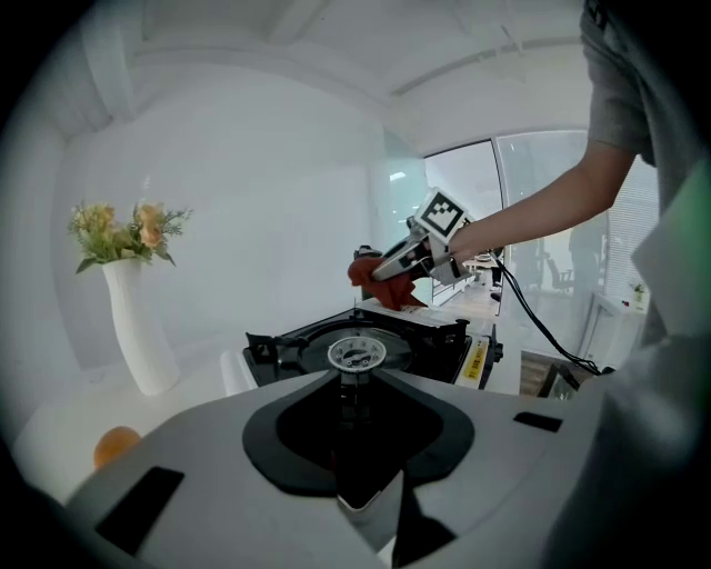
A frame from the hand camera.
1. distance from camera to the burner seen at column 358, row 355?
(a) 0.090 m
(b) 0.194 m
b
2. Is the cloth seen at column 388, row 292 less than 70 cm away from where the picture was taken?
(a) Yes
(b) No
a
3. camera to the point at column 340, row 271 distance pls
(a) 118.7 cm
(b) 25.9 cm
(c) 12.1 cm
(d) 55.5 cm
a
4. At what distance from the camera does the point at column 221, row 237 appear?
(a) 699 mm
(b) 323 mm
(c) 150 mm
a
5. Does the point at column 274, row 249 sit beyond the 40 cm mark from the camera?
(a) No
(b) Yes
b
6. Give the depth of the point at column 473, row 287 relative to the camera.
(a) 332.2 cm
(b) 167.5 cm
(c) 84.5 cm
a
